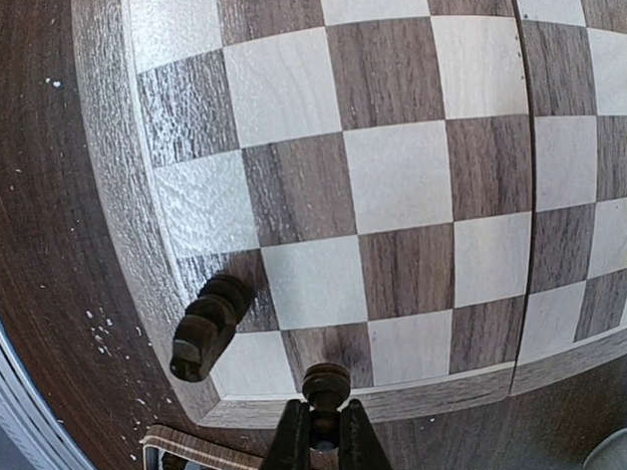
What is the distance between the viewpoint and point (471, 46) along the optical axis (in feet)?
0.259

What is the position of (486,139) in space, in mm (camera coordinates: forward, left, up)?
(87, -51, 28)

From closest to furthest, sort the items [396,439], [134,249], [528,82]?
[528,82]
[134,249]
[396,439]

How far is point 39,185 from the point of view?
0.127 metres

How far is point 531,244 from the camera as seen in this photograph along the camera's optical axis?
9.7cm

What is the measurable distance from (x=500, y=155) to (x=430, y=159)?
2.3 centimetres

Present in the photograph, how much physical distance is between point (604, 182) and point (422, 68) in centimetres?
7.8

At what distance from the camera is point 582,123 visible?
0.082 metres

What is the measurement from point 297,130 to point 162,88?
44mm

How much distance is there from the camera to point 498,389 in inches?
4.61

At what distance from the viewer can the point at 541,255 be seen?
9.8 cm

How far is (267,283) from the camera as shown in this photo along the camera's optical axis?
107 millimetres

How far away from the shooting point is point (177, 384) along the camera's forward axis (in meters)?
0.125

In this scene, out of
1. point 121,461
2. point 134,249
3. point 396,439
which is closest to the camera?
point 134,249

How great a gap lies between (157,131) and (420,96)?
0.256 ft

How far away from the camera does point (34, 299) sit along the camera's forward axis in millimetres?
150

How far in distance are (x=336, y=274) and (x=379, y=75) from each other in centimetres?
6.0

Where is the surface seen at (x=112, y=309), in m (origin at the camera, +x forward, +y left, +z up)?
(0.145, 0.100, -0.037)

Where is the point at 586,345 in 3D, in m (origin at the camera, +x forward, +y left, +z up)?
(0.109, -0.120, -0.049)

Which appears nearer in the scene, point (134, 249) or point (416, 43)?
point (416, 43)

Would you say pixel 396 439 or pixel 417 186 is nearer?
pixel 417 186

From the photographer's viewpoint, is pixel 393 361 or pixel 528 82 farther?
pixel 393 361
